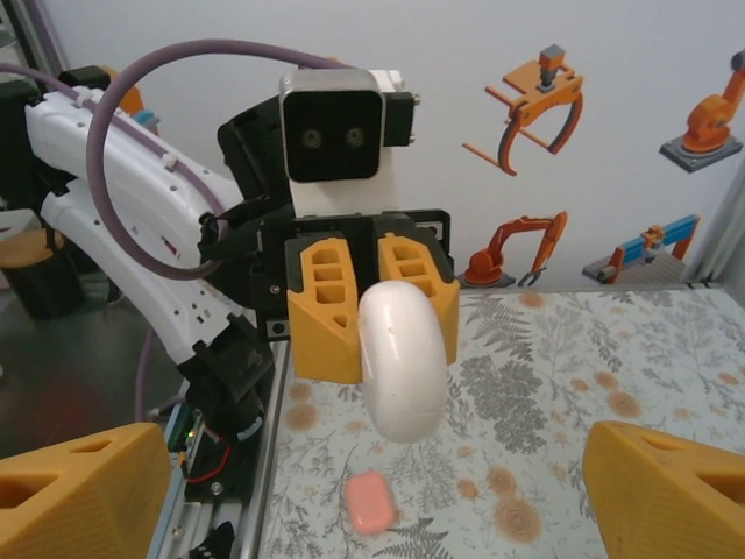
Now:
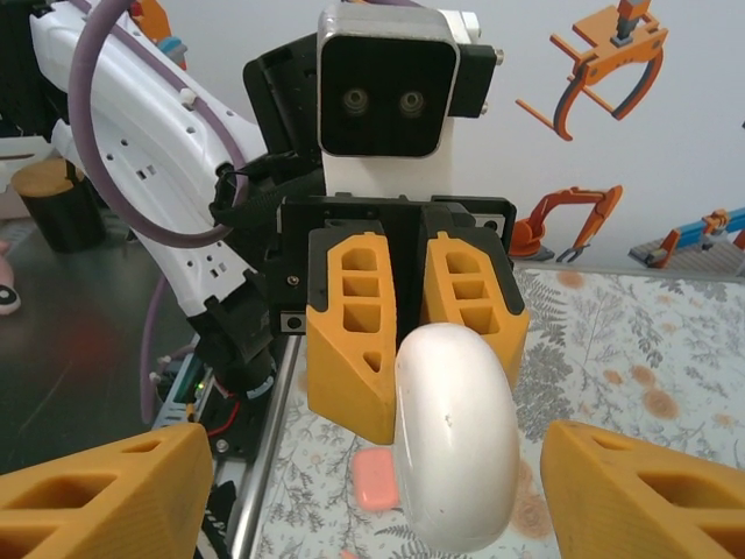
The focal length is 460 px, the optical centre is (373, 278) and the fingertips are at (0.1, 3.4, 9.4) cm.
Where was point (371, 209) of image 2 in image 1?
[333, 223]
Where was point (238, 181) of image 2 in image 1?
[219, 225]
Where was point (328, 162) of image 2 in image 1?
[296, 190]
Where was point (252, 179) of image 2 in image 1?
[231, 224]
